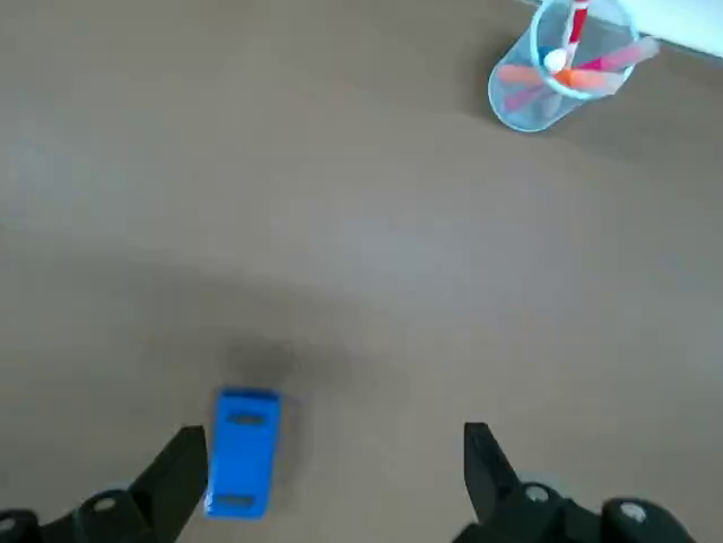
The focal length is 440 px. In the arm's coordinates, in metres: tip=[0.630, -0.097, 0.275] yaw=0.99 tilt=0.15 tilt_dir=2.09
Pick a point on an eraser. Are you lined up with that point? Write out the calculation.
Eraser: at (245, 451)
Going straight down, the gripper lands at: (336, 335)
Gap right in the picture ≈ -0.081 m
Gap up in the picture ≈ -0.097 m
Picture right, in the arm's axes = (cos(yaw), sin(yaw)) = (cos(0.99), sin(0.99)) = (0.549, 0.836)
Picture up, in the arm's axes = (-sin(yaw), cos(yaw)) = (-0.836, 0.549)
Move = gap right * picture right + gap up * picture up = -0.081 * (0.549, 0.836) + (-0.097) * (-0.836, 0.549) = (0.037, -0.121) m
New position = tip + move = (0.630, -0.097) + (0.037, -0.121) = (0.667, -0.218) m
Distance to move = sqrt(0.037^2 + (-0.121)^2) = 0.127 m
Lined up (within 0.02 m)? 0.127 >= 0.02, so no
